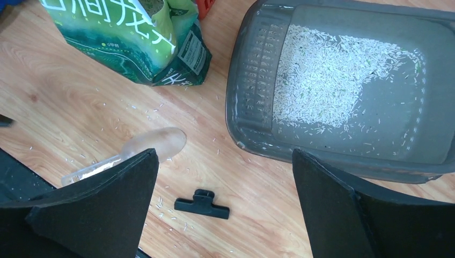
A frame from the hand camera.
In terms of horizontal position, is the dark grey plastic litter box near <406, 119> to the right of the gripper? Write 1 for yes and 0 for no.
=> 1
What direction should the gripper shift laterally to get closer to the black clip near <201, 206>?
=> left
To put the black clip at the dark grey plastic litter box near <406, 119>, which way in the frame must it move? Answer with up or down.
=> up
